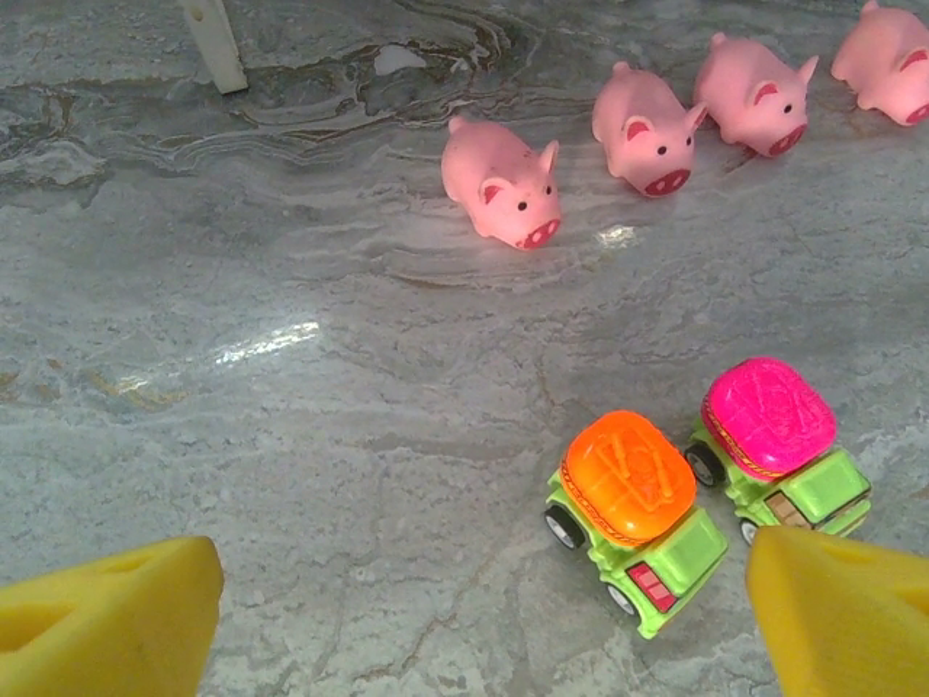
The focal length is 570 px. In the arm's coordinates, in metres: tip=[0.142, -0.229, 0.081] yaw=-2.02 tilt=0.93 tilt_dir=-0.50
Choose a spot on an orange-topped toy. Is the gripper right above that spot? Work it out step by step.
Orange-topped toy: at (624, 487)
Where the gripper would land: (462, 595)
Gap right in the image: about 0.036 m
Gap up in the image: about 0.021 m
Image right, in the arm's axes = (cos(yaw), sin(yaw)) = (cos(-2.02), sin(-2.02)) = (-0.434, -0.901)
Image up, in the arm's axes = (-sin(yaw), cos(yaw)) = (0.901, -0.434)
Move = gap right * image right + gap up * image up = 0.036 * (-0.434, -0.901) + 0.021 * (0.901, -0.434) = (0.003, -0.042) m
New position = tip + move = (0.142, -0.229) + (0.003, -0.042) = (0.145, -0.271) m
Length of the move = sqrt(0.003^2 + (-0.042)^2) = 0.042 m
Lined up (within 0.02 m)? 0.042 >= 0.02, so no
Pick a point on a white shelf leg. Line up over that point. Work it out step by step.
White shelf leg: at (227, 80)
Where the gripper would land: (462, 595)
Gap right in the image: about -0.096 m
Gap up in the image: about 0.185 m
Image right, in the arm's axes = (cos(yaw), sin(yaw)) = (cos(-2.02), sin(-2.02)) = (-0.434, -0.901)
Image up, in the arm's axes = (-sin(yaw), cos(yaw)) = (0.901, -0.434)
Move = gap right * image right + gap up * image up = -0.096 * (-0.434, -0.901) + 0.185 * (0.901, -0.434) = (0.208, 0.006) m
New position = tip + move = (0.142, -0.229) + (0.208, 0.006) = (0.350, -0.223) m
Length of the move = sqrt(0.208^2 + 0.006^2) = 0.208 m
Already lined up (within 0.02 m)? 0.208 >= 0.02, so no
